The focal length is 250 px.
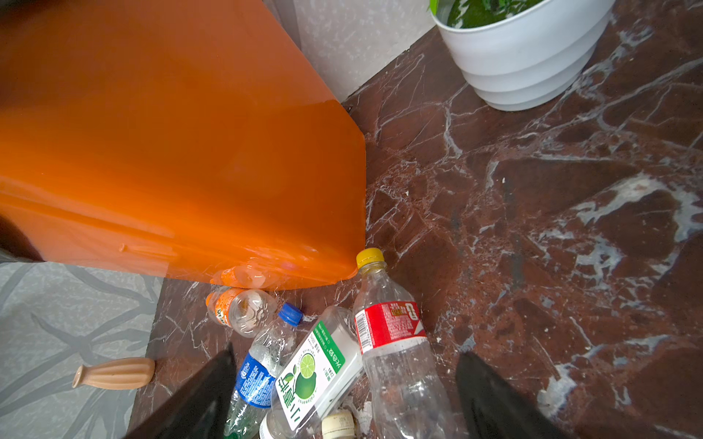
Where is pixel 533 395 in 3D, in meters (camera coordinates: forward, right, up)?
(0.184, 0.143, -0.122)

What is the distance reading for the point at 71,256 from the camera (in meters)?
0.213

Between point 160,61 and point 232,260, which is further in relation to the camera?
point 232,260

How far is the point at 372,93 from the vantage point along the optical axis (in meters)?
0.419

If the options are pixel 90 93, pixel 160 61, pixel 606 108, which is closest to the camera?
pixel 90 93

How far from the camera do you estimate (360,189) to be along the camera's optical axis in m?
0.340

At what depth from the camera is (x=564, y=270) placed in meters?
0.197

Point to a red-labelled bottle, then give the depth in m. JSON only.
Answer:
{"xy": [392, 334], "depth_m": 0.206}

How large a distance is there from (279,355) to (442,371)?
0.197 metres

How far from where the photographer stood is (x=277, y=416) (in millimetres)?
267

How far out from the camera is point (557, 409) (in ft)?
0.574

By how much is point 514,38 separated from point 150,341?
2.914 ft

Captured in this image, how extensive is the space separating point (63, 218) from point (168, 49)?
0.110 metres

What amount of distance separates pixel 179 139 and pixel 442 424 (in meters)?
0.258

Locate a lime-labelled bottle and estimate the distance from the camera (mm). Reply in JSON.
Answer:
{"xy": [311, 376], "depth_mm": 262}

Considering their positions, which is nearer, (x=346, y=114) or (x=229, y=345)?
(x=346, y=114)

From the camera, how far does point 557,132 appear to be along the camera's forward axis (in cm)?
23.1

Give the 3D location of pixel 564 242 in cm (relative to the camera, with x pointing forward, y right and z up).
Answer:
(20.3, 18.2, -1.6)

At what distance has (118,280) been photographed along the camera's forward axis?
0.714 meters
